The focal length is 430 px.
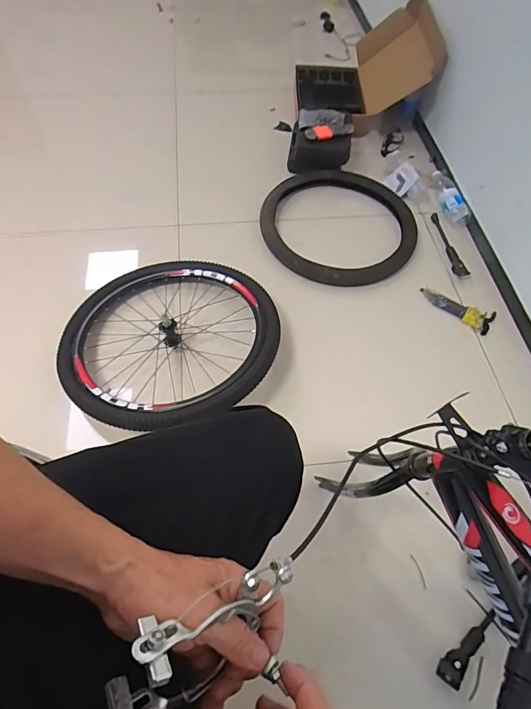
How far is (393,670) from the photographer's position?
2.647 feet

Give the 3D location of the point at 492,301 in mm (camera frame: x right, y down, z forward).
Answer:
(623, -145, 1179)

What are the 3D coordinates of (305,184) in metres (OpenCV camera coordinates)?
(0.128, -0.540, 1.366)

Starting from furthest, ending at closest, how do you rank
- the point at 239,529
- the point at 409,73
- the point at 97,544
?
the point at 409,73 > the point at 239,529 > the point at 97,544

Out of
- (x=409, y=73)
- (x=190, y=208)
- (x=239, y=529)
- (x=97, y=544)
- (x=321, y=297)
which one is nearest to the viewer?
(x=97, y=544)

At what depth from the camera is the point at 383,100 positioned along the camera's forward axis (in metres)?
1.69

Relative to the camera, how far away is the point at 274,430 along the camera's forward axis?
48.6 cm

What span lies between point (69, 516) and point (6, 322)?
4.633ft

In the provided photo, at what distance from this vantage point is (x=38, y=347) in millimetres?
1525

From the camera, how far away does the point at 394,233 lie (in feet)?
4.20

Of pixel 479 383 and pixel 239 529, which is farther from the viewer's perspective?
pixel 479 383

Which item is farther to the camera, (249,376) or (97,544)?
(249,376)

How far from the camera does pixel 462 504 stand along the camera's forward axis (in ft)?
1.84

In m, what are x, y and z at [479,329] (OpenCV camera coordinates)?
(0.563, -0.066, 1.132)

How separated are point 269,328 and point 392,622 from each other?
0.66 meters

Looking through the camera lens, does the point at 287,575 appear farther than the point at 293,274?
No

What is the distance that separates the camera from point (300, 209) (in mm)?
1345

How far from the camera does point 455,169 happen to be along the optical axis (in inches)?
52.97

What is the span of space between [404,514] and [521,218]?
2.863ft

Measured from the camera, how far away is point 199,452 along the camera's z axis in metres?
0.47

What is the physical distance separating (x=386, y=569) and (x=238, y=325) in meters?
0.64

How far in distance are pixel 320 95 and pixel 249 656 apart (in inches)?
68.66

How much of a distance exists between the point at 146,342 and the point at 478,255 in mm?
968
